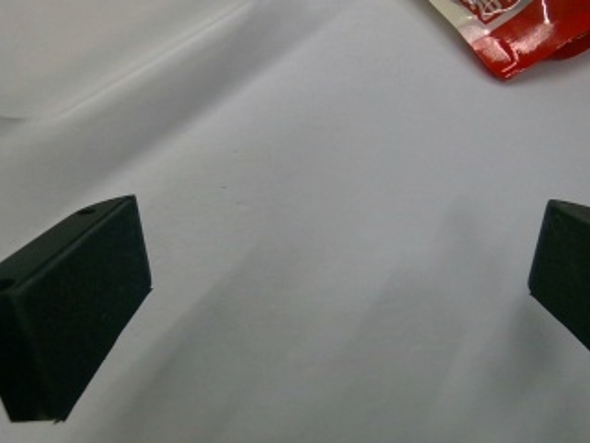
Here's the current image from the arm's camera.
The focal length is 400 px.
How far back from the lens is the pouch at pixel <557, 32>? Don't use digits.
One hundred forty-four millimetres.
What distance is point <174, 394> from the camera at? Don't use digits.
One hundred eleven millimetres.
What is the true 3D distance from the pouch at pixel <557, 32> to point <550, 384>? Don't use digits.
One hundred twenty-five millimetres.
